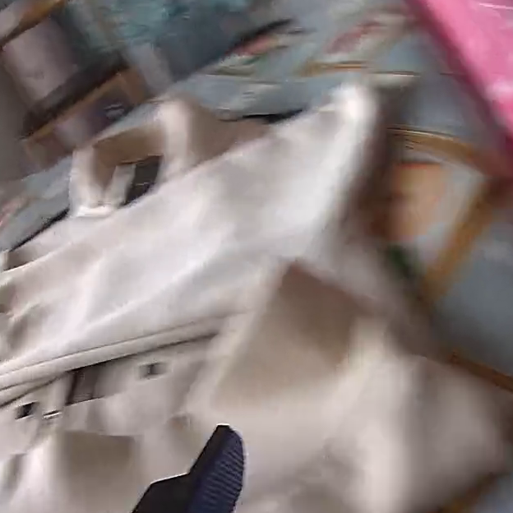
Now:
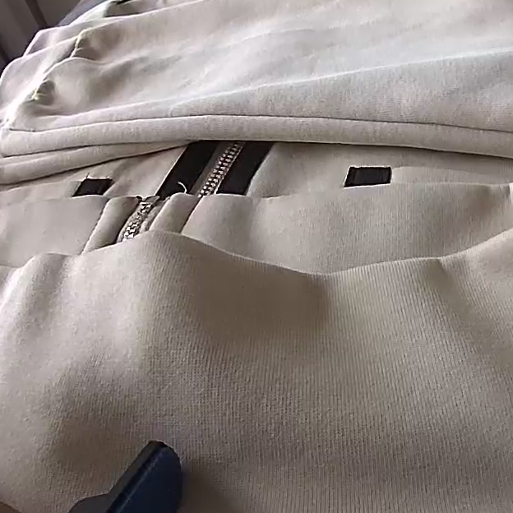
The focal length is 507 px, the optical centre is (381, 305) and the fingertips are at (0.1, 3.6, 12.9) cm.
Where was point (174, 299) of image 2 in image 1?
[67, 463]
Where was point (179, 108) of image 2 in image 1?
[58, 351]
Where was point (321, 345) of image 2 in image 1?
[130, 471]
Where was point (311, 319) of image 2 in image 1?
[125, 459]
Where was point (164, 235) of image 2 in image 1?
[62, 431]
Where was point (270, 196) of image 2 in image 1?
[108, 396]
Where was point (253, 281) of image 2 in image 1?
[99, 447]
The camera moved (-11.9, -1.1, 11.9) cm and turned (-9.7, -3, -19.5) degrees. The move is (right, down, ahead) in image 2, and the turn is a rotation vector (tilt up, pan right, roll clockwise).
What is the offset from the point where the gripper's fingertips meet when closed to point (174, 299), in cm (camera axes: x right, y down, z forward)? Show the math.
Match in image 1: (67, 463)
Lens distortion: too large to triangulate
Depth by eye ~ 12.3 cm
Right of the camera ~ -5.3 cm
Down from the camera ~ -0.2 cm
From the fingertips = (right, down, depth) - fingertips = (-5.3, -0.2, 12.3) - (0.1, 3.6, 12.9) = (-5.4, -3.8, -0.6) cm
Would the fingertips close on that exact spot? no
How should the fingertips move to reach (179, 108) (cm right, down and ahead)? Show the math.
Match in image 1: (58, 351)
Lens distortion: too large to triangulate
Depth by eye ~ 19.1 cm
Right of the camera ~ -8.5 cm
Down from the camera ~ -8.3 cm
From the fingertips = (right, down, depth) - fingertips = (-8.5, -8.3, 19.1) - (0.1, 3.6, 12.9) = (-8.6, -11.9, 6.2) cm
Would the fingertips close on that exact spot? no
